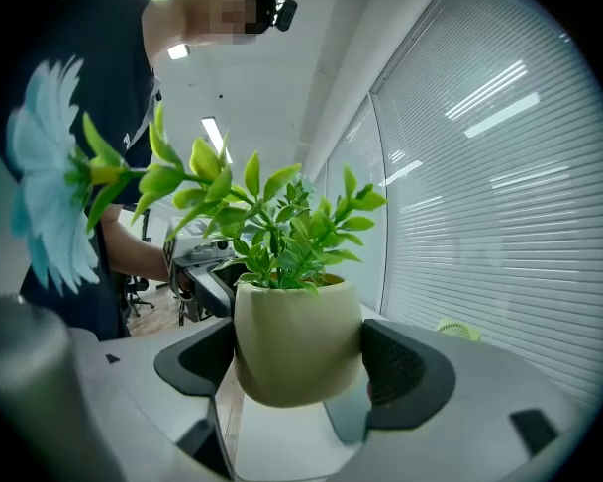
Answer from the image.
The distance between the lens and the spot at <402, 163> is 544 mm.
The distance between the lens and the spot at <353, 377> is 79 mm.
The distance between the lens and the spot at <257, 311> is 75 mm.
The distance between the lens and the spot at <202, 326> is 75 mm.
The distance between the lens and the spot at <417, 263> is 487 mm.
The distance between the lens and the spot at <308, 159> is 2473 mm.
